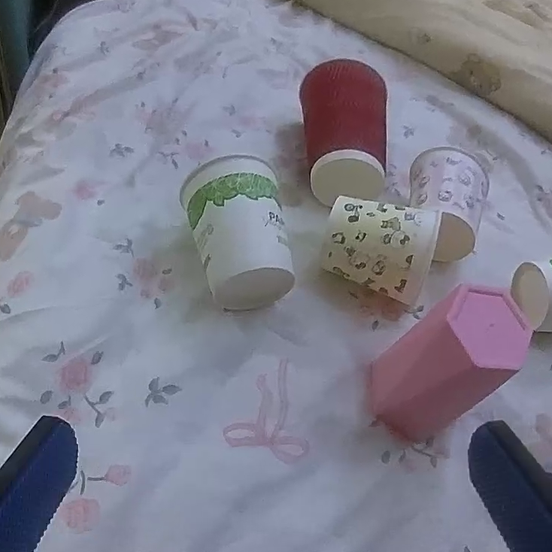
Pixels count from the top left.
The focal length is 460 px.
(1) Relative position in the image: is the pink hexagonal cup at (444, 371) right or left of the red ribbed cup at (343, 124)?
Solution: right
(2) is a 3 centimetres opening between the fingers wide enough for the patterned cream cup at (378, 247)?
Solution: nope
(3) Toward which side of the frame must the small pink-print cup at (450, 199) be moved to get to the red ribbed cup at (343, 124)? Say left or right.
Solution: left
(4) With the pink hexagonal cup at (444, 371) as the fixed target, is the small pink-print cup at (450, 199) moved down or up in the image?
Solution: down
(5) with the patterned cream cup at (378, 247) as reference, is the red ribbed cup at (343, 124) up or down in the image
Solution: up
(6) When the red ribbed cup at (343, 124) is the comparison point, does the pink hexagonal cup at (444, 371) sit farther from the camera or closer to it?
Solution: closer
